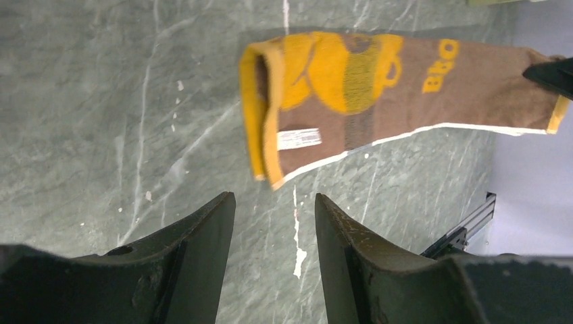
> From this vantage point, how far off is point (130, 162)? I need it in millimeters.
198 mm
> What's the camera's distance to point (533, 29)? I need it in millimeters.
606 mm
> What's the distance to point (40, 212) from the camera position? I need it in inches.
6.8 in
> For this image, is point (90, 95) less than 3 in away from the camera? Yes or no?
no
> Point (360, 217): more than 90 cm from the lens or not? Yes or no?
no
